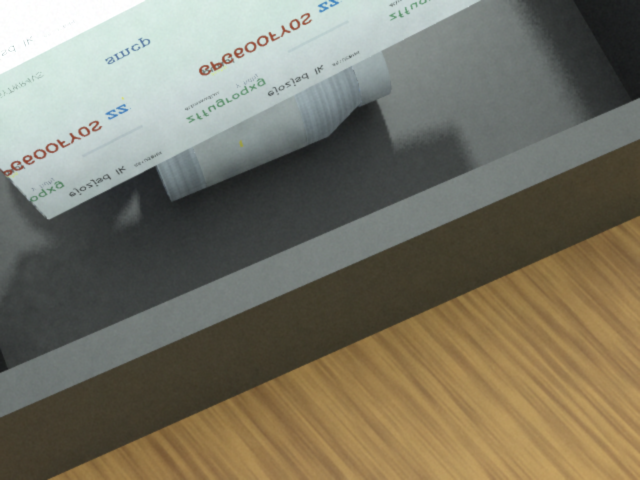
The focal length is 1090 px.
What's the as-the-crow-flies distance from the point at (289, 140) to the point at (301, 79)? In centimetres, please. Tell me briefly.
About 6.1 cm.
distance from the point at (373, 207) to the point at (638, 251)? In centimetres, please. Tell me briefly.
10.9 cm or so.
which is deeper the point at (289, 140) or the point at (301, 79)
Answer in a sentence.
The point at (289, 140) is farther.
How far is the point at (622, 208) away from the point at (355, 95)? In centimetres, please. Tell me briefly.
Straight line: 11.1 cm.
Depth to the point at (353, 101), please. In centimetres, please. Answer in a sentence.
I'd estimate 43.0 cm.
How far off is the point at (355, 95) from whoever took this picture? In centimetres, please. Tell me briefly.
Maybe 42.9 cm.
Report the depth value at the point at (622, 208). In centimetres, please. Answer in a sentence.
The camera is 41.6 cm from the point at (622, 208).
